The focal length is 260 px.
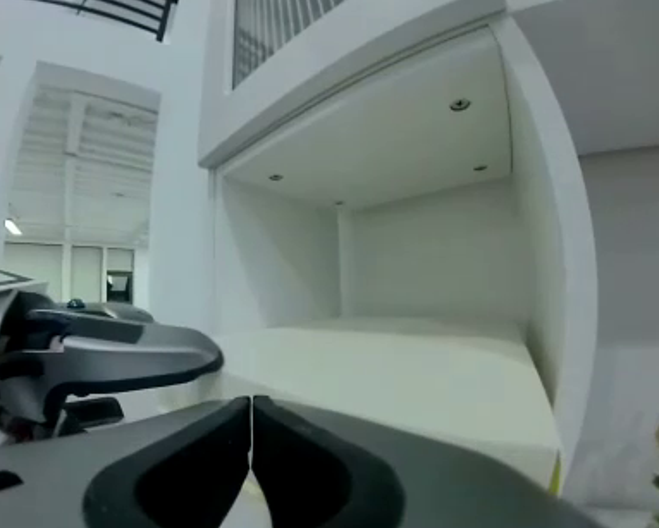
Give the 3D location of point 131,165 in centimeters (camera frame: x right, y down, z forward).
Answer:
(-187.7, -100.3, 196.7)

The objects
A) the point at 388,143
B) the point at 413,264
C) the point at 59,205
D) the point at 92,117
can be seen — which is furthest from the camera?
the point at 59,205

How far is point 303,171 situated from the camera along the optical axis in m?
0.261

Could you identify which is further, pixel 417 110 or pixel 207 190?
pixel 207 190

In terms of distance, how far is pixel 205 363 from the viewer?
112 millimetres

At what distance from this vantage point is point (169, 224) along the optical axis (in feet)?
3.050

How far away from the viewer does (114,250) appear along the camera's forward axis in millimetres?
4035

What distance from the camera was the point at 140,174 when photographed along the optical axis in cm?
215.1

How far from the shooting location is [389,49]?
13.7 cm

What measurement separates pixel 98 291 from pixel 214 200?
223.56 inches

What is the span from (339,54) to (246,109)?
9.9 centimetres

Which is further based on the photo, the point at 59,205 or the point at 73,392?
the point at 59,205

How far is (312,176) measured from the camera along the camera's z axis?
0.276m

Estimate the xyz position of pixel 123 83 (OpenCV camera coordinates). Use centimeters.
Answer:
(-107.4, -104.7, 97.3)

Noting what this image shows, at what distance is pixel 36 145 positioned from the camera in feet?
3.679

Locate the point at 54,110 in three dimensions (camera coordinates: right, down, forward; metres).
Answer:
(-1.737, -1.080, 0.953)

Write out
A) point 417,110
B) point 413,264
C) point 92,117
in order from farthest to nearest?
point 92,117 → point 413,264 → point 417,110

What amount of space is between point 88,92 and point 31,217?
291.1 centimetres

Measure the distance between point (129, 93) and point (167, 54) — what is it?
39.1cm

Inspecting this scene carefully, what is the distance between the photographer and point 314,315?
14.09 inches

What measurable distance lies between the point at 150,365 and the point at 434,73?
0.219 meters

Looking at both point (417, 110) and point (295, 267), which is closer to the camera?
point (417, 110)

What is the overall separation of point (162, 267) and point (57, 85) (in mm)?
1280
